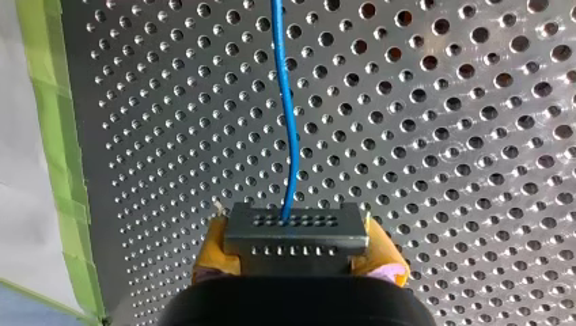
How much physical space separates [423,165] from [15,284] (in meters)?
0.588

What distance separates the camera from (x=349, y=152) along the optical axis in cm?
28.1

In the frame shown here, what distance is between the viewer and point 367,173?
0.927ft

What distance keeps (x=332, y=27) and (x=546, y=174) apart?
0.153 m

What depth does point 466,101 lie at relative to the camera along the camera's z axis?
0.235 m

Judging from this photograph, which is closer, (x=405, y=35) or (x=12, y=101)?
(x=405, y=35)

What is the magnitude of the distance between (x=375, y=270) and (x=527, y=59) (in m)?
0.167

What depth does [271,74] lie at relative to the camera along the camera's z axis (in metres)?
0.267

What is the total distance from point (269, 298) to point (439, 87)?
196 millimetres

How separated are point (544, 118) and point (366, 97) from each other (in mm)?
99

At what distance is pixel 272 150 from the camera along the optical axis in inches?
11.76

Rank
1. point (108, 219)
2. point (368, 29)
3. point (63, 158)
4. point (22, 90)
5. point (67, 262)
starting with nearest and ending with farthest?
point (368, 29) → point (22, 90) → point (63, 158) → point (108, 219) → point (67, 262)

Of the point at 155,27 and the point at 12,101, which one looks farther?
the point at 12,101

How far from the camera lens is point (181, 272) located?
0.418 meters

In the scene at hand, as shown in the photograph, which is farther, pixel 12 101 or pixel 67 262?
pixel 67 262

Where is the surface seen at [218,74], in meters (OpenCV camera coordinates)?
(-0.049, -0.068, 0.279)

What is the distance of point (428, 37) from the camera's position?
22.4 cm

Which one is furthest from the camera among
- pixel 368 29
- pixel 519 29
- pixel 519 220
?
pixel 519 220

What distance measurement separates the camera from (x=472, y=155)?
0.251 m

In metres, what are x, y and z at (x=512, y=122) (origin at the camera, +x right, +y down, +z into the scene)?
(0.126, -0.029, 0.233)

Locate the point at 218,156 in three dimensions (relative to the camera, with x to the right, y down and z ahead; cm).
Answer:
(-5.6, -1.4, 31.8)

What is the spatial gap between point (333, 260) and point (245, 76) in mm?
185

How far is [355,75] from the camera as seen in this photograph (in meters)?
0.254
